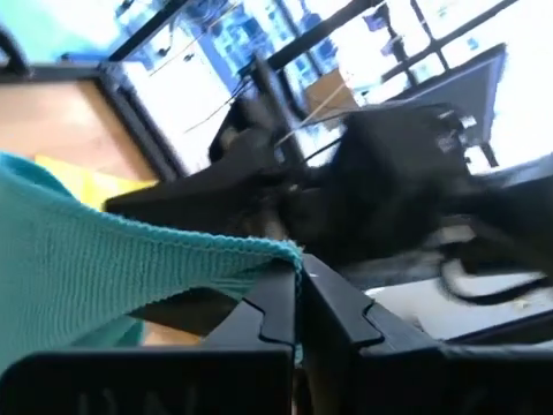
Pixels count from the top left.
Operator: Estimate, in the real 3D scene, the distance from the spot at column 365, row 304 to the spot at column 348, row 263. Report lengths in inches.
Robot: I'd say 4.5 in.
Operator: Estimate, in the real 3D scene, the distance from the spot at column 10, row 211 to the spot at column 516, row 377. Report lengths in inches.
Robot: I'd say 5.3 in.
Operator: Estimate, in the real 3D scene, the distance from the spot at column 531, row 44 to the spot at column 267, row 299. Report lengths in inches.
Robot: I'd say 137.4 in.
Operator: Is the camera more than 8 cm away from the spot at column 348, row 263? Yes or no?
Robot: yes
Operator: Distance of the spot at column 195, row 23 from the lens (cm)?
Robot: Close to 273.3 cm.
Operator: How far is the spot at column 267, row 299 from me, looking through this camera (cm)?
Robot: Roughly 7.6 cm from the viewpoint.
